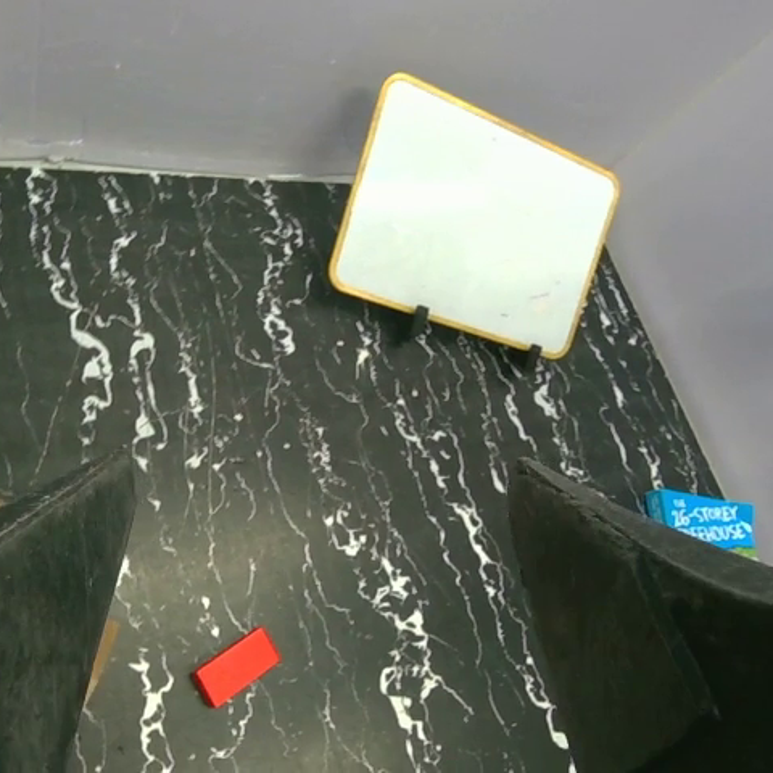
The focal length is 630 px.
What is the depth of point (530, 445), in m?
0.678
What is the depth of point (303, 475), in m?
0.547
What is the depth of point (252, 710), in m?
0.455
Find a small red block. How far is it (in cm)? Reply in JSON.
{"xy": [252, 656], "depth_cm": 45.7}
